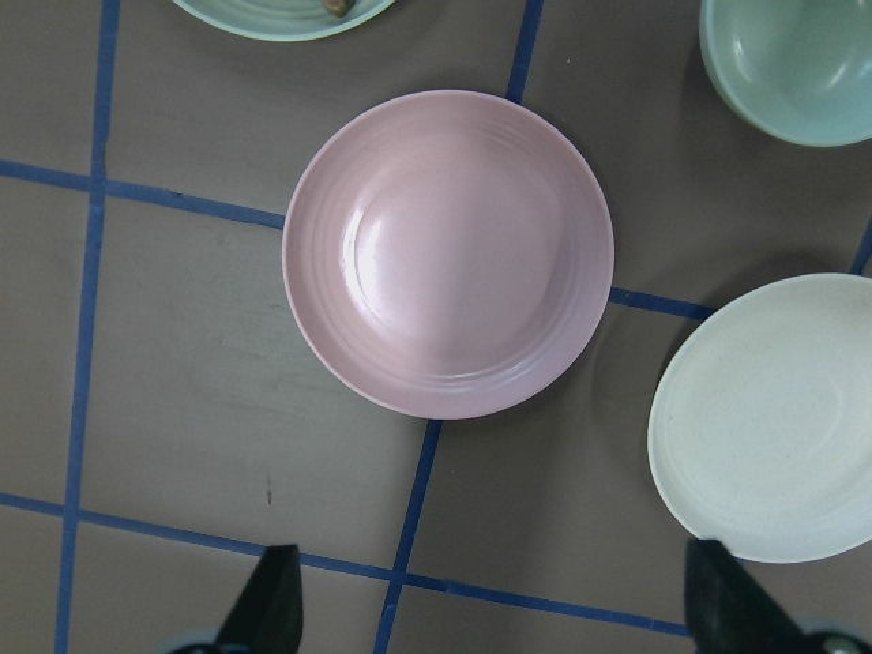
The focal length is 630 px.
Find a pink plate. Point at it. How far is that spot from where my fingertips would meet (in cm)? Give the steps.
Where the fingertips would meet: at (488, 555), depth: about 16.0 cm
Pink plate: at (450, 248), depth: about 38.4 cm
Forward = object depth - fingertip depth = 38.4 - 16.0 = 22.4 cm
Right of the fingertips: about -0.7 cm
Down from the fingertips: about -10.6 cm
Straight-line distance = sqrt(forward^2 + right^2 + down^2) = sqrt(22.4^2 + (-0.7)^2 + (-10.6)^2) = 24.8 cm
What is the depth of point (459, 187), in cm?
37.3
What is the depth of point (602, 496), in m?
0.432
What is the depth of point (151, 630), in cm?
46.8
